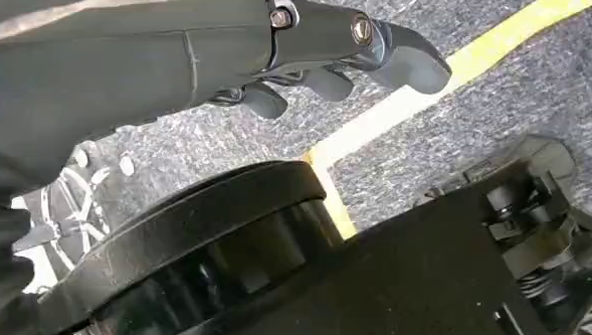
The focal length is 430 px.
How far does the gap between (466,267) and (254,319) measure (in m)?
0.09

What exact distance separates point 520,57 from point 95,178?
115.6cm

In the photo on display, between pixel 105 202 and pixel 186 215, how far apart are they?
1.25m

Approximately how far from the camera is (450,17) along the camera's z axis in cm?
61.8

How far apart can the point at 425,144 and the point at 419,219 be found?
0.52m

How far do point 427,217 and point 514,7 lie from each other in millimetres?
514

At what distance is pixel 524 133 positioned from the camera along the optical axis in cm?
58.0

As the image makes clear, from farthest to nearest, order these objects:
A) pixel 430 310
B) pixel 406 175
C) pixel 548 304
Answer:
pixel 406 175, pixel 548 304, pixel 430 310

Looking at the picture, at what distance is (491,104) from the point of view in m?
0.60

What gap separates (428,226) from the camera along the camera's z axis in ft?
0.57

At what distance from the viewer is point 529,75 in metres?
0.57

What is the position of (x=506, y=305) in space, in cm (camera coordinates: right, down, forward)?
(9.1, 5.9, 17.6)

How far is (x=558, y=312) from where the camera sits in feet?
0.66

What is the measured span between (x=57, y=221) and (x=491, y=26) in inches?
56.56

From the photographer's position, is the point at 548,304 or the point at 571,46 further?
the point at 571,46

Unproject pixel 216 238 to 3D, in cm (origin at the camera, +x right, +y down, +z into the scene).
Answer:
(-2.7, 2.5, 15.0)

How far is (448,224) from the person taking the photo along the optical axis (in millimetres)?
179

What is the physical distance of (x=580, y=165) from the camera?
0.54 metres

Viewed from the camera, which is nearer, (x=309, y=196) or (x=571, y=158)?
(x=309, y=196)

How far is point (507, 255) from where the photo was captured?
0.19 meters

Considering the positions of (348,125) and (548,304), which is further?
(348,125)

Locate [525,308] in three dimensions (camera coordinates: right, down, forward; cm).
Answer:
(10.1, 6.2, 18.0)

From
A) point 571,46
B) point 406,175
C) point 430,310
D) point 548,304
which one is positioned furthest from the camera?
point 406,175
